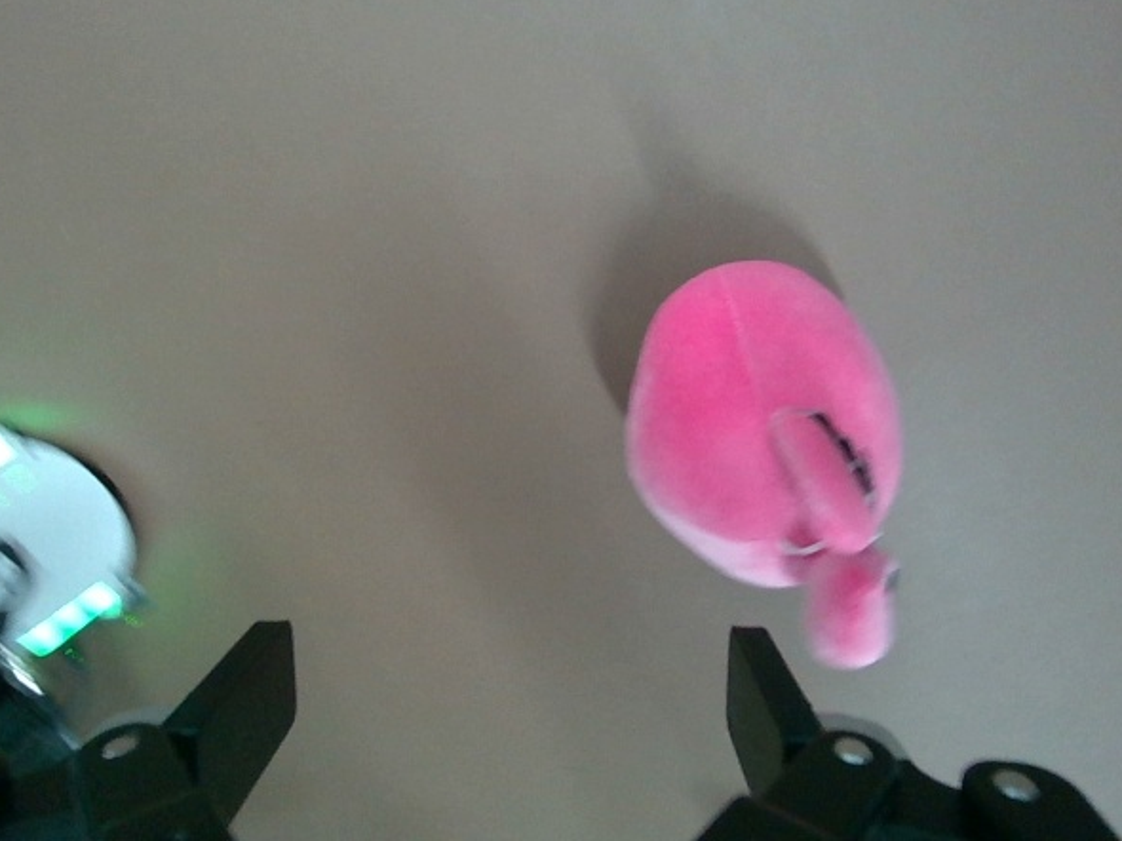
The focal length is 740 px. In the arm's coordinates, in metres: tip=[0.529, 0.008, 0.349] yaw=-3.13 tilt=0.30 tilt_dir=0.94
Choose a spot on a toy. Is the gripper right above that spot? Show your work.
Toy: at (767, 434)
Going straight down, the gripper lands at: (632, 332)
Error right in the image ≈ 0.072 m
Error up in the image ≈ -0.015 m
Image right, in the arm's axes = (cos(yaw), sin(yaw)) = (cos(-3.13), sin(-3.13)) = (-1.000, -0.012)
Image up, in the arm's axes = (-sin(yaw), cos(yaw)) = (0.012, -1.000)
Move = error right · image right + error up · image up = 0.072 · (-1.000, -0.012) + (-0.015) · (0.012, -1.000) = (-0.072, 0.014) m
New position = tip + move = (0.529, 0.008) + (-0.072, 0.014) = (0.457, 0.022) m
Length of the move = √((-0.072)² + 0.014²) = 0.073 m
Lined up (within 0.02 m)? 0.073 ≥ 0.02, so no
